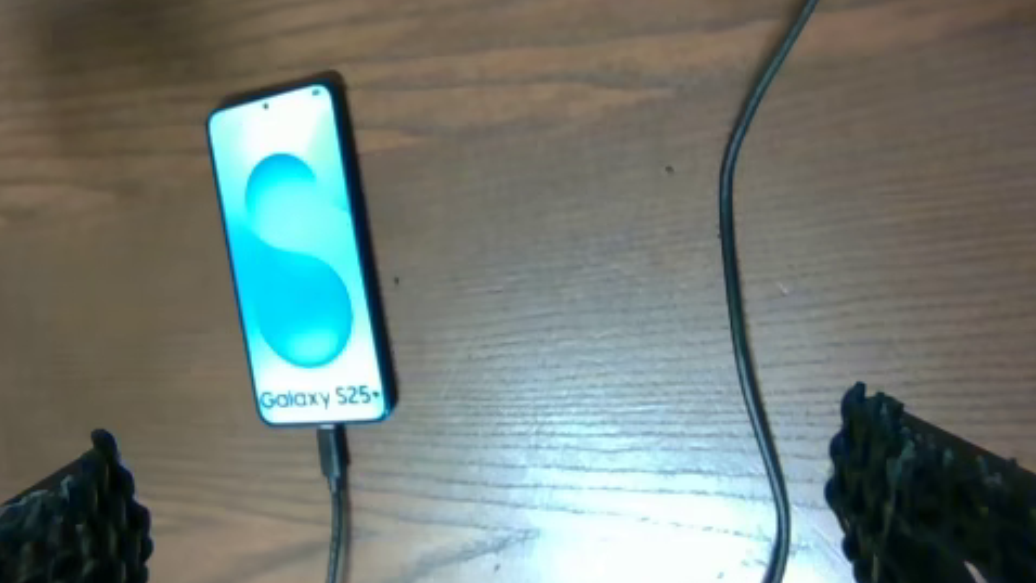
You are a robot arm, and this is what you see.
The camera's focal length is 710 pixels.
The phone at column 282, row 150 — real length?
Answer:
From one end to the other, the phone at column 282, row 150 is roughly 159 millimeters.
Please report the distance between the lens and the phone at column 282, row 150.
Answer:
From the viewpoint of this photo, the phone at column 282, row 150 is 326 millimeters away.
